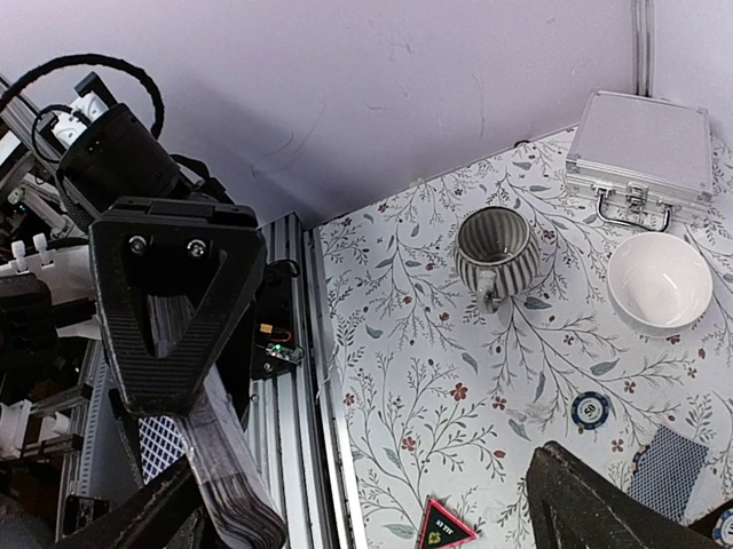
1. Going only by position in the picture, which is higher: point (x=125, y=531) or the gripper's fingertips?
the gripper's fingertips
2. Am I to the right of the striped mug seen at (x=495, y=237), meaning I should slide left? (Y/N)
N
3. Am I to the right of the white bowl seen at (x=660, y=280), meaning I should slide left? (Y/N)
N
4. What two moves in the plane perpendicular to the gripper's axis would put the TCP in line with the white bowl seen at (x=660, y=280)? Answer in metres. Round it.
right by 0.32, down by 0.07
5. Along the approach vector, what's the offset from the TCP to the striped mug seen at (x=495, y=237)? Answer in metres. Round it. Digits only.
0.36
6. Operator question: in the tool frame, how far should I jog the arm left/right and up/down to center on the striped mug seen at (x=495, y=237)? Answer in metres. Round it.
right by 0.15, down by 0.06
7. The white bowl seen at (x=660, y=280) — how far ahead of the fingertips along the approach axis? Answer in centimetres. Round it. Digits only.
25
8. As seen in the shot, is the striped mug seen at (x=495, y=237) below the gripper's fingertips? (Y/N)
N
